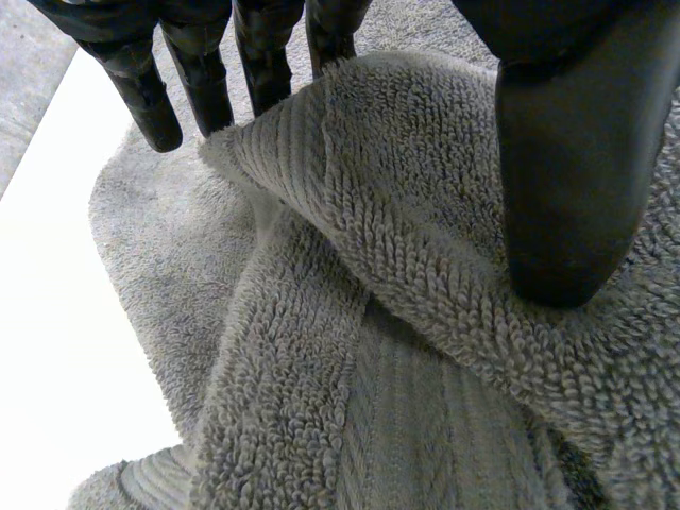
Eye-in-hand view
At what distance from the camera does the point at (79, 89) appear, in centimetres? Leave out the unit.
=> 50.5
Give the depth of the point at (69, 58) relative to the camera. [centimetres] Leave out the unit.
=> 56.7
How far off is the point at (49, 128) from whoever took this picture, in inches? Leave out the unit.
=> 20.1
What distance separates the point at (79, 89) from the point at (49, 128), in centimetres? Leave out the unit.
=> 6.1
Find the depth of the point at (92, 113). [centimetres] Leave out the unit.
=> 44.9
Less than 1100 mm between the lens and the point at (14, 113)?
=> yep
